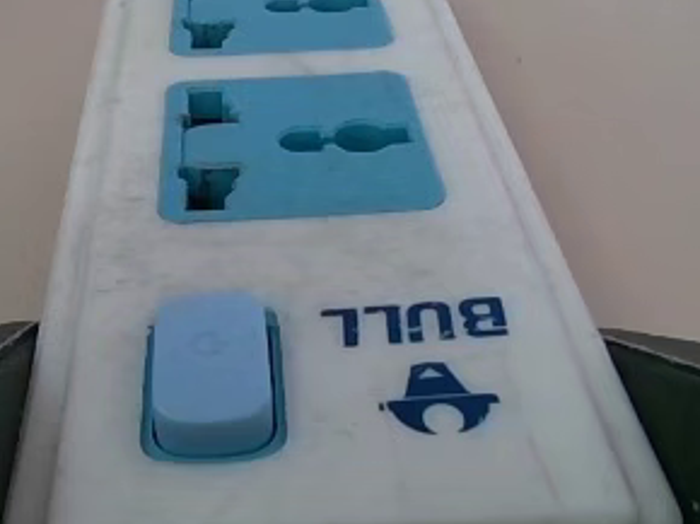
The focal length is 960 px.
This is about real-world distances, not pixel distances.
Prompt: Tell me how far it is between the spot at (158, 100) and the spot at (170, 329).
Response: roughly 46 mm

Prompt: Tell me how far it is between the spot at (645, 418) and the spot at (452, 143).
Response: roughly 44 mm

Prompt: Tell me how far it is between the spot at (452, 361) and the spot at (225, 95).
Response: roughly 52 mm

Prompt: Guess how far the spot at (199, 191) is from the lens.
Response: roughly 109 mm

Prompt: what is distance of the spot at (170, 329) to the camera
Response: roughly 83 mm

